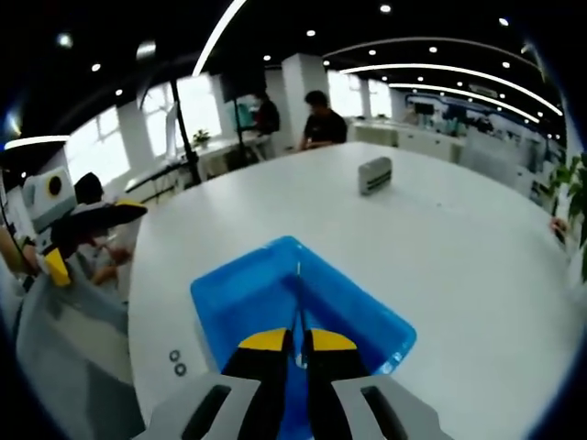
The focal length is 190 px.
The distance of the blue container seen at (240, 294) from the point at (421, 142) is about 259 centimetres.
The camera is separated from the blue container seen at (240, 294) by 20 centimetres.
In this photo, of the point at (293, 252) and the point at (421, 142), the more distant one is the point at (421, 142).
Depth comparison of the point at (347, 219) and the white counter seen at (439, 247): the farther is the point at (347, 219).
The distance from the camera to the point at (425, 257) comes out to 23 centimetres.
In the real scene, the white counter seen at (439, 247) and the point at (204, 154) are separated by 205 centimetres, point to point.
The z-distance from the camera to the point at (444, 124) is 319 centimetres.
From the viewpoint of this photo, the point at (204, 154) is 171 centimetres away.
